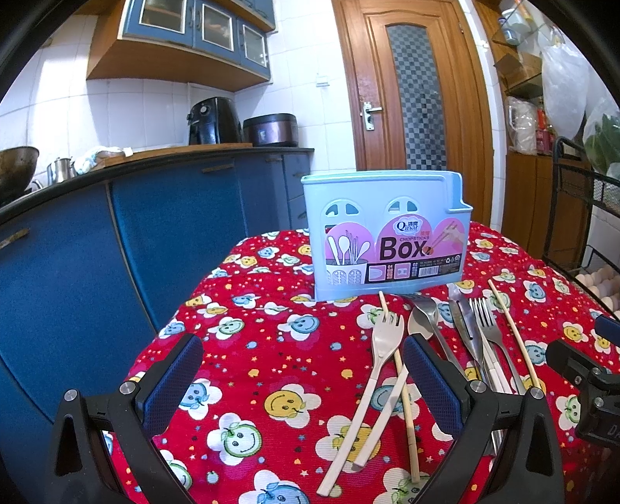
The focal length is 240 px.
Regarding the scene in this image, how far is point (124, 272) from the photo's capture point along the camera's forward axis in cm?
40.7

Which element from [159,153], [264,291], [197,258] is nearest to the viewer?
[264,291]

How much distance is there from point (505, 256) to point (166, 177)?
28.82 inches

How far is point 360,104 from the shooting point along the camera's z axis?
1.192m

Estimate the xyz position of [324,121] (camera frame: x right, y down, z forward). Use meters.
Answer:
(0.092, -0.804, 1.325)

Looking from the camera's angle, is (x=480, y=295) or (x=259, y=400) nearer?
(x=259, y=400)

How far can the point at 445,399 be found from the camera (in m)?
0.061

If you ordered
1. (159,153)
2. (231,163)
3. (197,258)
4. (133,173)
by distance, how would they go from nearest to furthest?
(133,173)
(159,153)
(197,258)
(231,163)

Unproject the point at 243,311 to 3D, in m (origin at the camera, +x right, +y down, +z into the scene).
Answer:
(-0.073, 0.064, 0.252)

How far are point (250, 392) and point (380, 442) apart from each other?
10.0 centimetres

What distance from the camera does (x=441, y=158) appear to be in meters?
1.178

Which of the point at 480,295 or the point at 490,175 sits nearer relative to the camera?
the point at 480,295

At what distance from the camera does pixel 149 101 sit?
2.633 feet

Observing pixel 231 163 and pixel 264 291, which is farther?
pixel 231 163

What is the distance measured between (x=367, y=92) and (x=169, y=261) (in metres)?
1.323

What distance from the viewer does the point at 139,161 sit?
0.393 metres

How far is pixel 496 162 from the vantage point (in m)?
1.046

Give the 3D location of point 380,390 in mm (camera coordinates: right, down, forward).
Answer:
(51, 97, 146)

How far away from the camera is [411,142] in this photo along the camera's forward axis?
1.202m

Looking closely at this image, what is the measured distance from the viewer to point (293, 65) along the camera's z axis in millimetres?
1214

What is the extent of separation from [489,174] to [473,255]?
3.900ft

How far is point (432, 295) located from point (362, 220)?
0.360ft

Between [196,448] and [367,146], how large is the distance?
1451 mm
